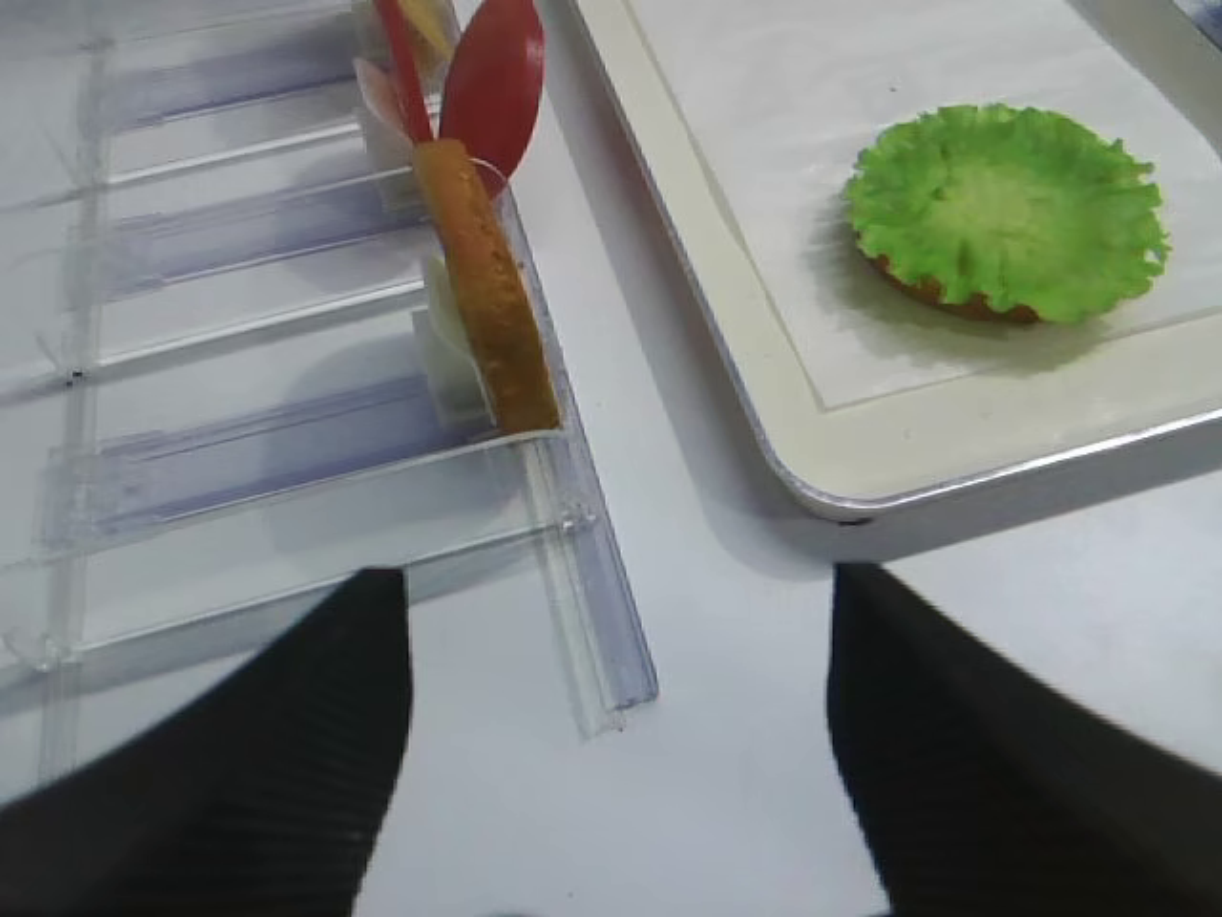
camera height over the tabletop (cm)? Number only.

27.9

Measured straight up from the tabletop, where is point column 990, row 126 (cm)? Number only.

2.5

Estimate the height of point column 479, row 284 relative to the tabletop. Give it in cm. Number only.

9.1

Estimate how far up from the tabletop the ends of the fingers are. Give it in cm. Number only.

16.4

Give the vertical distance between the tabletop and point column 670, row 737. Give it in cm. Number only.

0.0

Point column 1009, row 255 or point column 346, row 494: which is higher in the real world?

point column 1009, row 255

